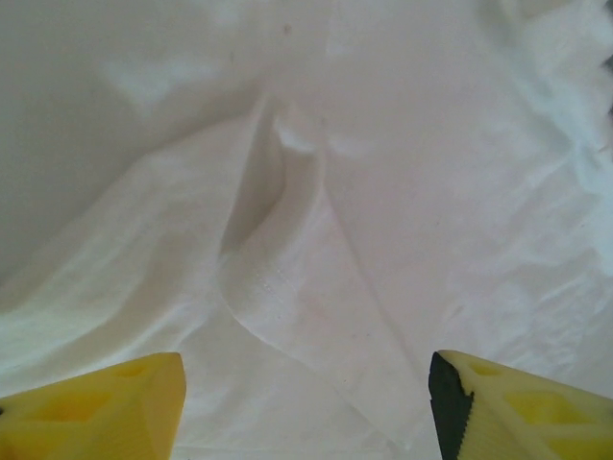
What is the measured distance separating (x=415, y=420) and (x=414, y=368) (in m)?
0.048

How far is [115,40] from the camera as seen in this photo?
0.096m

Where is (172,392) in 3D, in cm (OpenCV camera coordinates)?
(-3.1, 3.8, 8.7)

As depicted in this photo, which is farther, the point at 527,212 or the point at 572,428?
the point at 527,212

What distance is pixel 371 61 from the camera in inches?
5.18

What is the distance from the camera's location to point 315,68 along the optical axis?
0.404 ft

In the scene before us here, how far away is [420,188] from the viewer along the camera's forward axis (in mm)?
164

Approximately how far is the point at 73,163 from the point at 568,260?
0.283 meters

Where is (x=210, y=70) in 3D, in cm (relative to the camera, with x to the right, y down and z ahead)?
(-2.8, -4.6, 10.9)

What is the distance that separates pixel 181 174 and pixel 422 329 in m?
0.152

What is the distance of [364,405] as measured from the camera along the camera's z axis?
207 millimetres

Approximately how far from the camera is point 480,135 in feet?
0.556

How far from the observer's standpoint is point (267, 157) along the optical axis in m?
0.127

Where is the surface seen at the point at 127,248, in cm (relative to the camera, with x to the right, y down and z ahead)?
(-5.6, 0.6, 11.7)

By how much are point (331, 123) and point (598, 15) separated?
146 millimetres

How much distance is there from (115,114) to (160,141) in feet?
0.044

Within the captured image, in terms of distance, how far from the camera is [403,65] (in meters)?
0.138

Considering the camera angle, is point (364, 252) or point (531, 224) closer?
point (364, 252)

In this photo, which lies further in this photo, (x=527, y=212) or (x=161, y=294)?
(x=527, y=212)

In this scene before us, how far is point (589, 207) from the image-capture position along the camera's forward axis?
23.7cm

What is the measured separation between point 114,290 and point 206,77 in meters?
0.072

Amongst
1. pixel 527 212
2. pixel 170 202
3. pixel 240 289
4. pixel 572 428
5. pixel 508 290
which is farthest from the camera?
pixel 508 290

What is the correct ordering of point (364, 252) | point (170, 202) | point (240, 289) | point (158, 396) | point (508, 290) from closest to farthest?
point (158, 396) → point (170, 202) → point (240, 289) → point (364, 252) → point (508, 290)
